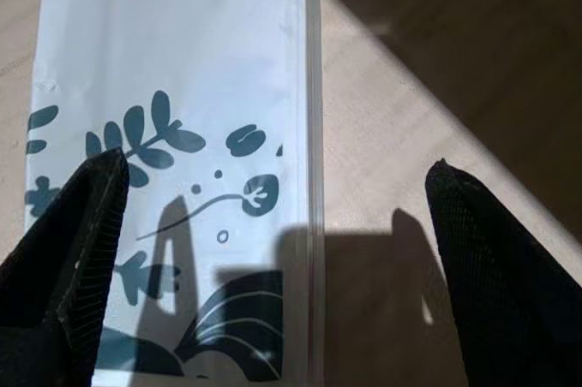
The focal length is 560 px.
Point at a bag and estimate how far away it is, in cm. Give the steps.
Pixel: (179, 50)
Opposite edges: (27, 138), (321, 138)
Apparent size = 321 − 27 = 294 px
True size ≈ 10.9 cm
Distance = focal length × true size / apparent size = 560 × 10.9 / 294 = 20.8 cm
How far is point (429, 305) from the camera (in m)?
0.17
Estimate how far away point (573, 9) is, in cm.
18.8
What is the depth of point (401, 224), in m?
0.18
